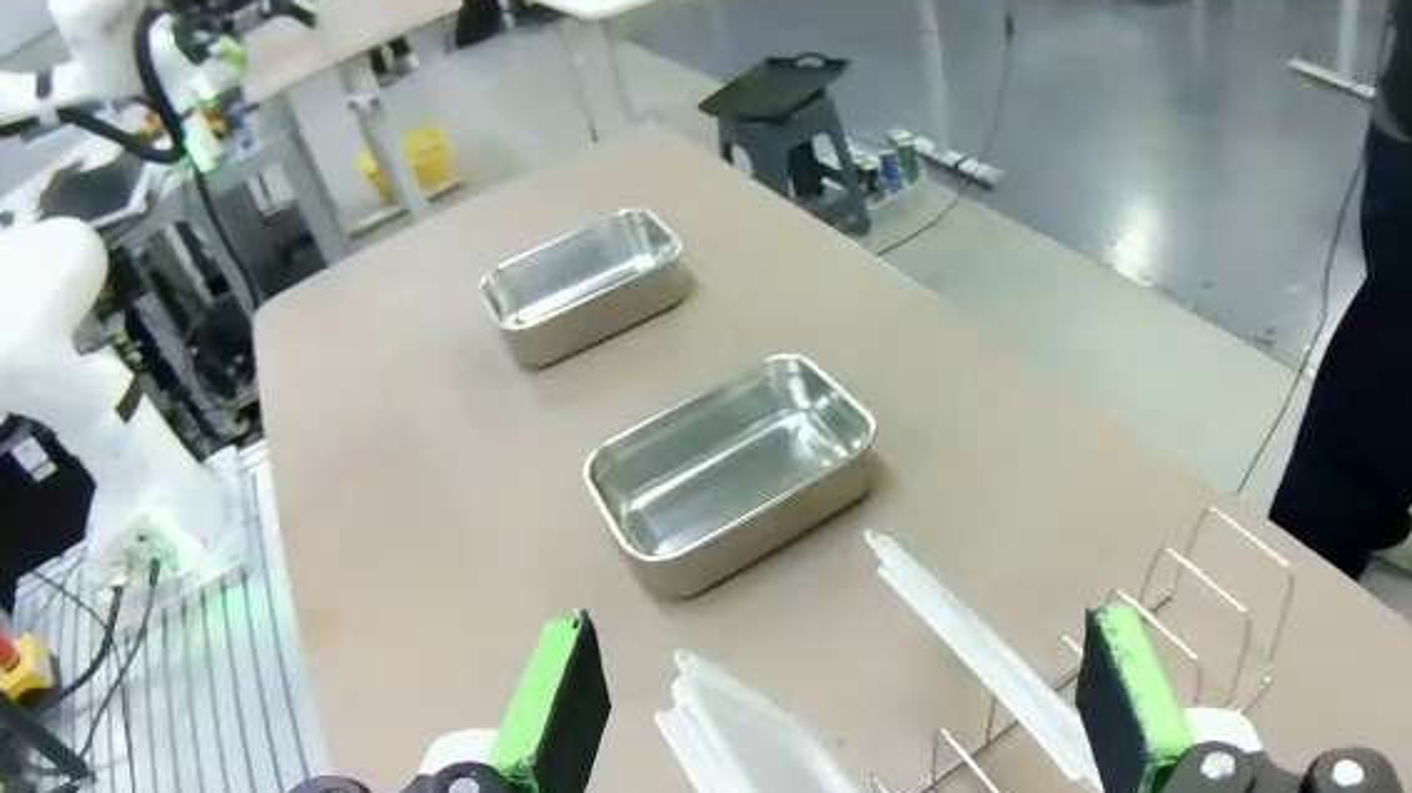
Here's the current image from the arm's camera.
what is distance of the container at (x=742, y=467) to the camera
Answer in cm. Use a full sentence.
From the lens, the container at (x=742, y=467) is about 66.2 centimetres away.
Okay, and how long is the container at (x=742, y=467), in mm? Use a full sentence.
The overall length of the container at (x=742, y=467) works out to 193 millimetres.
